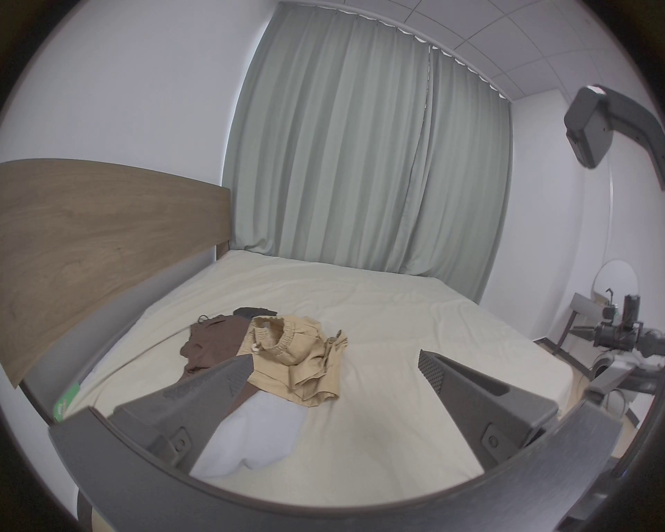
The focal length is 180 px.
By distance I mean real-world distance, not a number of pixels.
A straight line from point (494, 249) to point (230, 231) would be 274cm long.
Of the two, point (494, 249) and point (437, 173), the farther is point (494, 249).
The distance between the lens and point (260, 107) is 100cm.
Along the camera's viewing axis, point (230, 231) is 127cm out.
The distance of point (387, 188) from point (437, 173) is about 53cm.
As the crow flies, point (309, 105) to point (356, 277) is 135cm.
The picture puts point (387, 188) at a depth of 141cm.
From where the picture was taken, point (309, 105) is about 107cm away.
